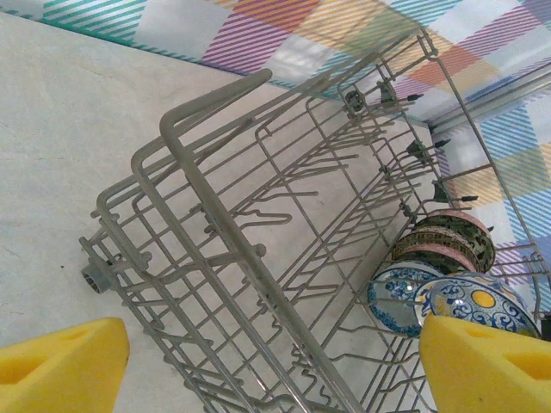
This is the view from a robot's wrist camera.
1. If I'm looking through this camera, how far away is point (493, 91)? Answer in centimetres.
69.1 cm
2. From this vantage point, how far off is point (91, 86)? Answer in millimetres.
344 mm
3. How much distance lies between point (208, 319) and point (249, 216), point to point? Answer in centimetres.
12.9 cm
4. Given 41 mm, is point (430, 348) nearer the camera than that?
no
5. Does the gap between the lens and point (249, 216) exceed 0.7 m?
no
